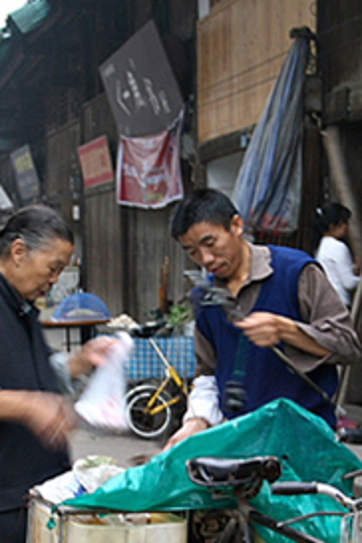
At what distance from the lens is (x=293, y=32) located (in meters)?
10.3

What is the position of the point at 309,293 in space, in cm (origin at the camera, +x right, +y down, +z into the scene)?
(41, 7, 346)

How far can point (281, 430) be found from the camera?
289 cm

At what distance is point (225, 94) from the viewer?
12803mm

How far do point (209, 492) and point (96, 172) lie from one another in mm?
16934

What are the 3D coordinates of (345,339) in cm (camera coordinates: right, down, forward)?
(50, 21, 335)

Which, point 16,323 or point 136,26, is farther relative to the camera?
point 136,26

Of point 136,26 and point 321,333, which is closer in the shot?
point 321,333

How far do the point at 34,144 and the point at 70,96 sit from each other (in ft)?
16.7

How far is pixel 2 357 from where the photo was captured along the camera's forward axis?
11.4ft

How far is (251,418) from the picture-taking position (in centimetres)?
285

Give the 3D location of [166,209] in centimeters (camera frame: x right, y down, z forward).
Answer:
(-21, -87, 1596)

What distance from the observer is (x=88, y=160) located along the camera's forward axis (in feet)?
65.8

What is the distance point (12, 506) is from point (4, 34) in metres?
19.3

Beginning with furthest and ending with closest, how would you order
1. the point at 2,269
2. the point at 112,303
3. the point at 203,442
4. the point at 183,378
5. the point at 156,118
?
1. the point at 112,303
2. the point at 156,118
3. the point at 183,378
4. the point at 2,269
5. the point at 203,442

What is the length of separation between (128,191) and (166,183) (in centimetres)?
101

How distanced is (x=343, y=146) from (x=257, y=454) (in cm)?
727

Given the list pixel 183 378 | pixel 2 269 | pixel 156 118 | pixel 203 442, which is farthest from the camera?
pixel 156 118

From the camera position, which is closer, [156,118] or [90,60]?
[156,118]

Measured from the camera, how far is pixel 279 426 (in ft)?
9.45

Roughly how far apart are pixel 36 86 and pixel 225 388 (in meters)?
23.5

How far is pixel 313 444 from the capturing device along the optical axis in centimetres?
291

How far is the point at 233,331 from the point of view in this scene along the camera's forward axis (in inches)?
139
